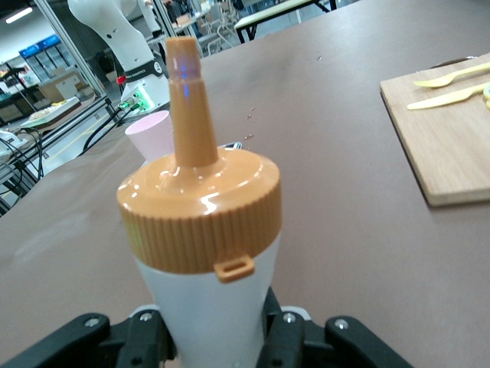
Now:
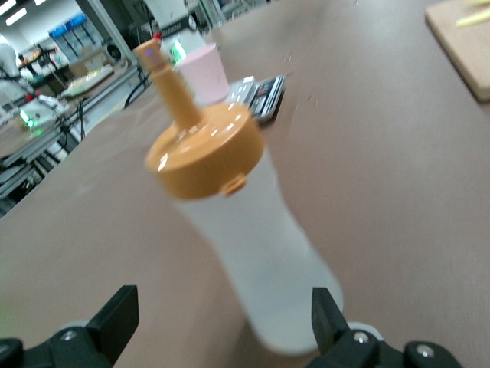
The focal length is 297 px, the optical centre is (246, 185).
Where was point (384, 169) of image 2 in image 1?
[333, 286]
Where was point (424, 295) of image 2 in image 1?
out of view
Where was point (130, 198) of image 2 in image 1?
[67, 283]
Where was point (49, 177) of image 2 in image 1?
out of view
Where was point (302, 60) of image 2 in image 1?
[263, 121]
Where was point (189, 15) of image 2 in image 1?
[155, 59]
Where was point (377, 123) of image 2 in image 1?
[330, 219]
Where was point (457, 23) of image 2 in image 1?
[408, 107]
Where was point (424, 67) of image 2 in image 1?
[379, 150]
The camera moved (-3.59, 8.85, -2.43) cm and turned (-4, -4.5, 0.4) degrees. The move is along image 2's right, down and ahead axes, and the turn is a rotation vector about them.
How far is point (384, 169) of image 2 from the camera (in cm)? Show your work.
In image 1: (333, 286)
Lens distortion: small
Without the rotation = (333, 286) rotated by (4, 4.5, -0.4) degrees = (357, 265)
Parallax in y = 265 - 169 = 96 px
Pixels from centre = 265 - 185 = 80 px
Depth = (focal length × move down - pixels from centre × move ahead) / parallax = (297 × 8.85 - 80 × (-2.43)) / 96 = (2628.45 - (-194.4)) / 96 = 2822.85 / 96 = 29.4 cm
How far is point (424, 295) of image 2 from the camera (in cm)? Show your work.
In image 1: out of view, so can't triangulate
Estimated depth ≈ 19.2 cm
